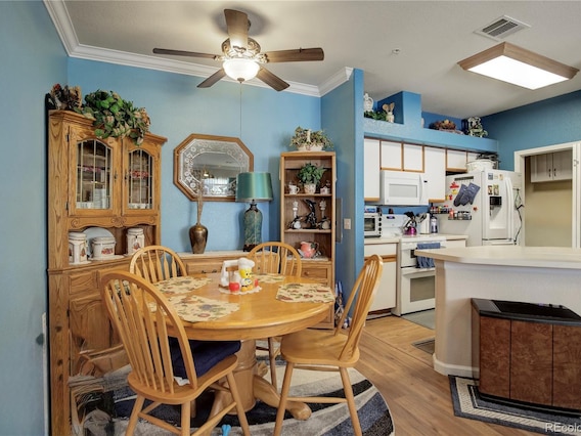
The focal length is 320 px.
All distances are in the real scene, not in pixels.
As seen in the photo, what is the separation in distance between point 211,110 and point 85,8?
4.10 feet

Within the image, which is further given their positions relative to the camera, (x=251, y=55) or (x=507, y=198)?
(x=507, y=198)

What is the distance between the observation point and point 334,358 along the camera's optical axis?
1551 mm

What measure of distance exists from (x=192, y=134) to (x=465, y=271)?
2.67 m

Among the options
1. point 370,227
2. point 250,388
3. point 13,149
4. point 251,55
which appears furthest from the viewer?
point 370,227

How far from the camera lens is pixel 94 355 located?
2151mm

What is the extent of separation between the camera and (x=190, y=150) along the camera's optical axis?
3.13 meters

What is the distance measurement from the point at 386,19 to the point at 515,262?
196 centimetres

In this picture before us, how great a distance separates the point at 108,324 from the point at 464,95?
4.54 m

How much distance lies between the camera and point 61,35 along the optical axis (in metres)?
2.40

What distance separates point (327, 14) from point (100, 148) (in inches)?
76.6

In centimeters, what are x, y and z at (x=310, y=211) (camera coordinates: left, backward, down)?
(-22, -357, -7)

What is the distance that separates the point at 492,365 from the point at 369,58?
2684 millimetres

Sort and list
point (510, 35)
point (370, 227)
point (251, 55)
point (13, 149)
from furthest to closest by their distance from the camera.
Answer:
point (370, 227), point (510, 35), point (251, 55), point (13, 149)

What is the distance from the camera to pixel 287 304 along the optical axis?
1541 millimetres

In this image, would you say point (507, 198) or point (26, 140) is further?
point (507, 198)

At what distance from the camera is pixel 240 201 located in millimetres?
3268

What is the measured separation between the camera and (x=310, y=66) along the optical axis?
3.13m

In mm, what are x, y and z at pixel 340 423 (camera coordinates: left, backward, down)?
(-271, -1751, 1129)

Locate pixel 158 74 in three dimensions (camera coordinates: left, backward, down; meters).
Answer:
(1.27, -3.01, -1.38)

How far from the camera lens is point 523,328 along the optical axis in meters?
1.92

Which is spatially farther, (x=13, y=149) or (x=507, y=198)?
(x=507, y=198)

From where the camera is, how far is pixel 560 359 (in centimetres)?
187
